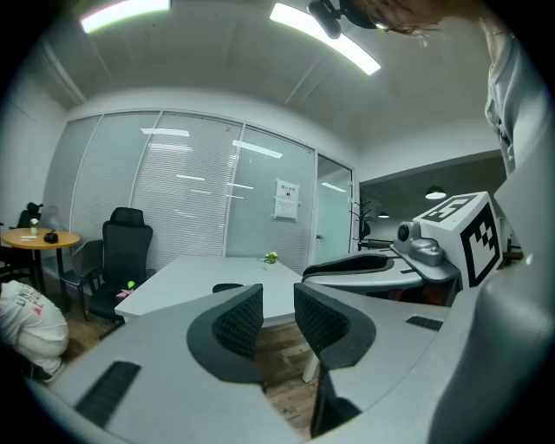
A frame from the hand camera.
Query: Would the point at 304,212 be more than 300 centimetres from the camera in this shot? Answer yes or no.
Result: No
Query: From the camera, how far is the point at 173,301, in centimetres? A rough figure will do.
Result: 40 centimetres
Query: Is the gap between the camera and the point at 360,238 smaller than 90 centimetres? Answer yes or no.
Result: No
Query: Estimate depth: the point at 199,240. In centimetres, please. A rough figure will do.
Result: 118 centimetres
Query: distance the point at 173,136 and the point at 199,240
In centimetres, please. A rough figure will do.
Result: 117 centimetres
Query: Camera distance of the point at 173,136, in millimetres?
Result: 1028 millimetres
